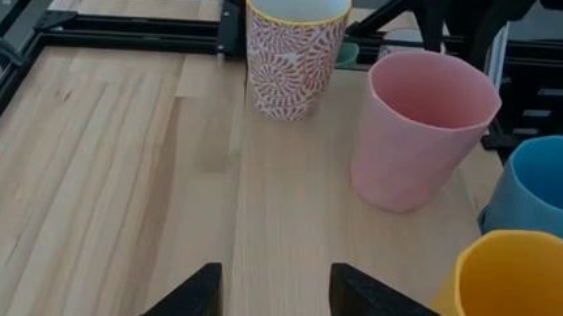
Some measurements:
What size is the pink mug near x=431, y=103 along its longest edge? I need it in mm. A rough figure will do.
123
Is the pink mug near x=431, y=103 small enough across to fit a 40 mm opening? True or false?
false
Say the depth of the pink mug near x=431, y=103. I need it in mm. A rough figure will do.
330
